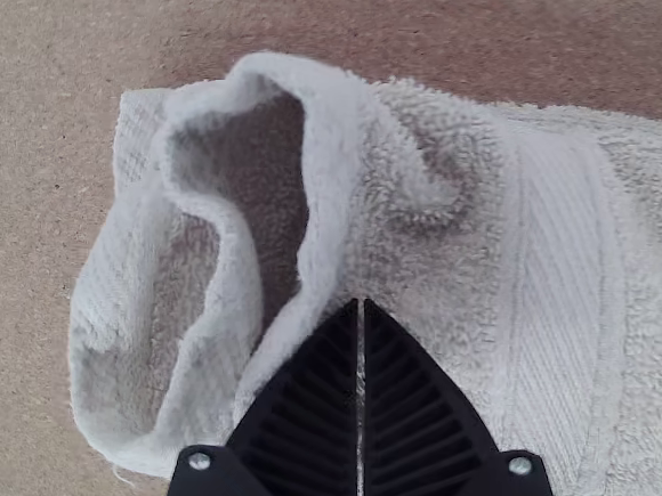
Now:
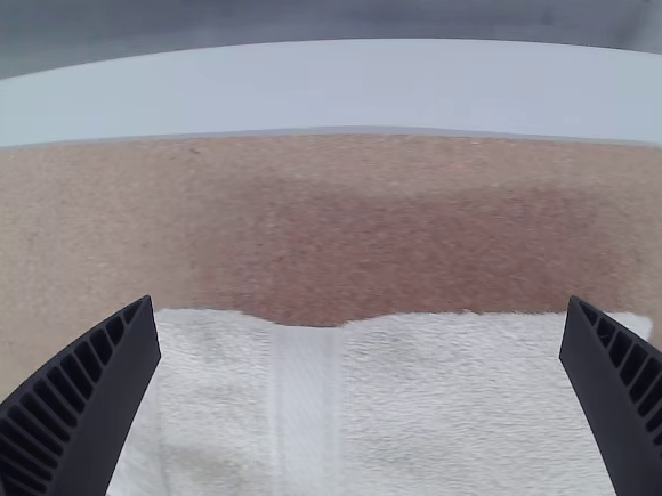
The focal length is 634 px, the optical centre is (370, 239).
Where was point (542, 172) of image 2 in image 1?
out of view
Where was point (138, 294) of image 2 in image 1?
[77, 47]
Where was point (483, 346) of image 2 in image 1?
[612, 152]
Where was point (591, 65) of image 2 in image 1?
out of view
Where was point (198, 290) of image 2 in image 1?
[169, 33]
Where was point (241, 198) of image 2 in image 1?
out of view
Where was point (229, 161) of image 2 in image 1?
out of view
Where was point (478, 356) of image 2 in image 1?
[605, 167]
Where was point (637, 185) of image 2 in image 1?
out of view
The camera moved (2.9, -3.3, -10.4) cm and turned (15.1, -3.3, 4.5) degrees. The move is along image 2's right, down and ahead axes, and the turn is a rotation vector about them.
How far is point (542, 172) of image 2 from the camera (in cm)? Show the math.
In image 1: out of view, so can't triangulate
Estimated depth: about 28.2 cm
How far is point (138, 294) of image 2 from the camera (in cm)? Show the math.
In image 1: (77, 47)
Lens distortion: too large to triangulate
Estimated depth: about 28.2 cm
